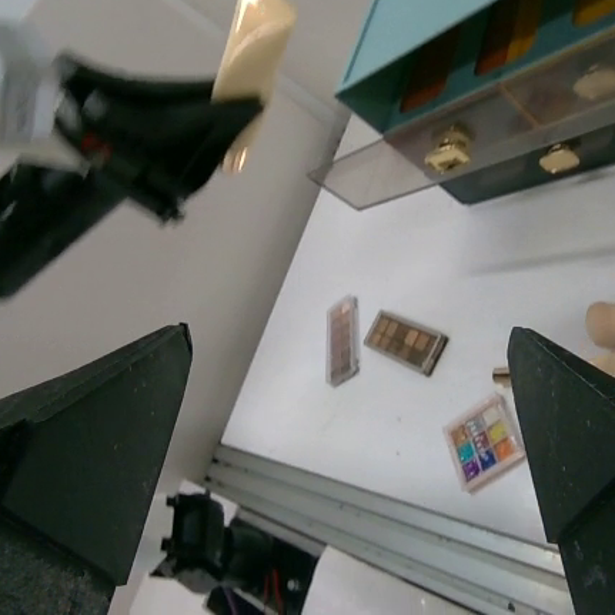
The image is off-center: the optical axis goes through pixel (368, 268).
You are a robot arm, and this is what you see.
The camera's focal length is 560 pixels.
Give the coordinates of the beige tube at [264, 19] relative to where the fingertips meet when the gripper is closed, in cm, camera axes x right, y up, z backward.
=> (-5.6, 16.8, -18.4)
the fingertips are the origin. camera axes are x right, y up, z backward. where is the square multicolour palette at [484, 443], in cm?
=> (11.8, -14.8, -38.6)
